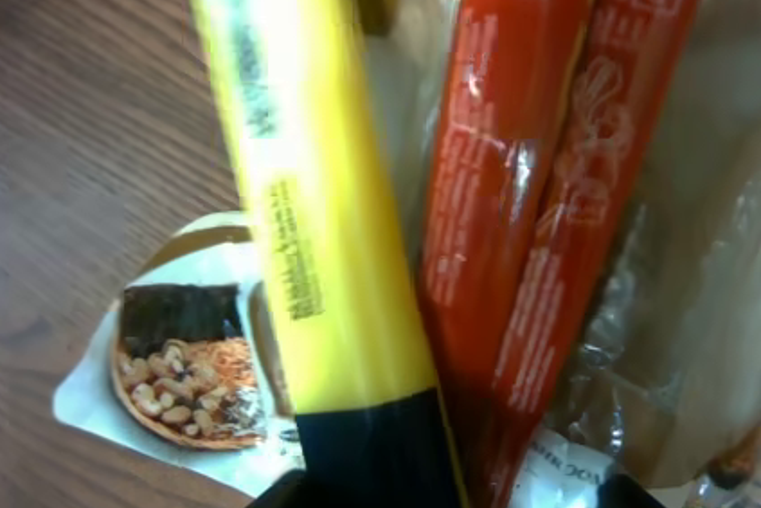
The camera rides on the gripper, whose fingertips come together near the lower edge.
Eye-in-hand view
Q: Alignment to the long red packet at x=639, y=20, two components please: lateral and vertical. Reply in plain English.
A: To face the long red packet at x=639, y=20 head-on, the hand should translate 0.020 metres right and 0.071 metres up.
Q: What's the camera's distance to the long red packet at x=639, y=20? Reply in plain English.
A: The long red packet at x=639, y=20 is at a depth of 0.067 metres.
